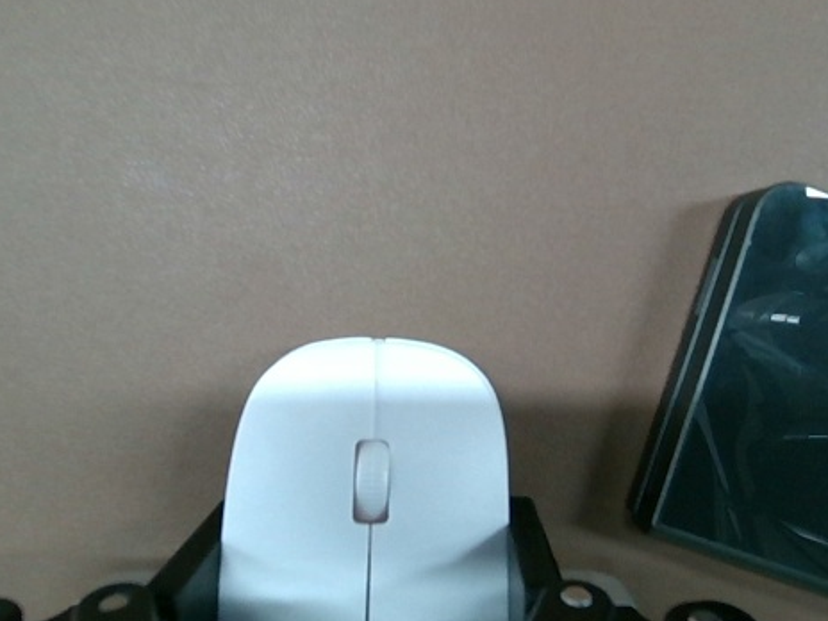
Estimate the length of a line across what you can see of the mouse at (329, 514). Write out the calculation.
Physical span ≈ 5.7 cm
Edge pixels: (223, 514), (507, 514)
Span in pixels = 507 − 223 = 284 px
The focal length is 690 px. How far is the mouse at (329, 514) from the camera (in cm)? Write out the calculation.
Depth = focal length × physical span ÷ span in pixels = 690 × 5.7 ÷ 284 = 13.8 cm
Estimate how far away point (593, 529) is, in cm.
16.0
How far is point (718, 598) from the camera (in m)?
0.16
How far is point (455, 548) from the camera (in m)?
0.14
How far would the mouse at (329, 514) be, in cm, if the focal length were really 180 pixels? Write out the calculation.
Depth = focal length × physical span ÷ span in pixels = 180 × 5.7 ÷ 284 = 3.6 cm
